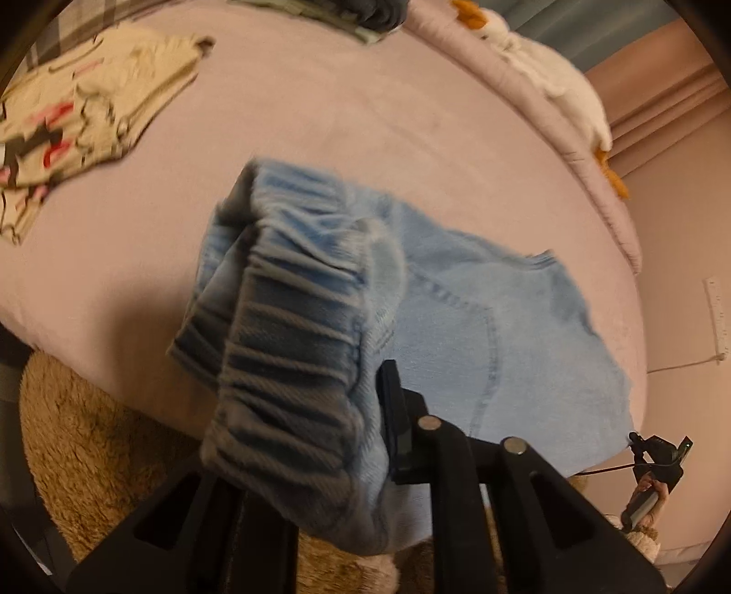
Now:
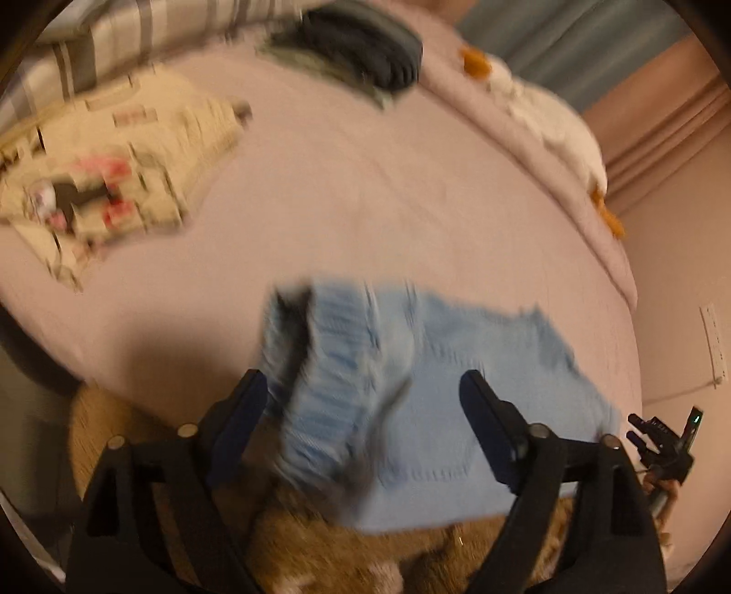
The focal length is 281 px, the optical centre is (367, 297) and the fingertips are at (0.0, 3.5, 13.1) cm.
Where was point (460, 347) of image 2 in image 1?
[459, 283]
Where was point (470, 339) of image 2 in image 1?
[471, 274]
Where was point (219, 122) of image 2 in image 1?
[174, 52]
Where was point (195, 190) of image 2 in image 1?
[141, 117]
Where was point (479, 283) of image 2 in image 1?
[478, 217]
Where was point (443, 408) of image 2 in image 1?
[442, 358]
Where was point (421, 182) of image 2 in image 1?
[410, 111]
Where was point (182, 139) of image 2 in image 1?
[131, 70]
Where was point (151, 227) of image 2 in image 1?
[89, 158]
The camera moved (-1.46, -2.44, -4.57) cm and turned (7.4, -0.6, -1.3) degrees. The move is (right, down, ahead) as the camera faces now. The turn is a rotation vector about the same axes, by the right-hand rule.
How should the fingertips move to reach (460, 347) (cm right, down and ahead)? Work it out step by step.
In image 1: (459, 283)
Lens distortion: too large to triangulate
Depth by eye ≈ 22.7 cm
Right of the camera ≈ 8.0 cm
Down from the camera ≈ 4.2 cm
From the fingertips = (right, down, depth) - fingertips = (8.0, 4.2, 22.7) - (0.0, 3.5, 13.1) = (8.0, 0.7, 9.6) cm
Between the fingers? no
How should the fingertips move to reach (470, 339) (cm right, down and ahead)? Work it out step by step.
In image 1: (471, 274)
Lens distortion: too large to triangulate
Depth by eye ≈ 23.6 cm
Right of the camera ≈ 9.2 cm
Down from the camera ≈ 3.7 cm
From the fingertips = (right, down, depth) - fingertips = (9.2, 3.7, 23.6) - (0.0, 3.5, 13.1) = (9.2, 0.2, 10.5) cm
Between the fingers? no
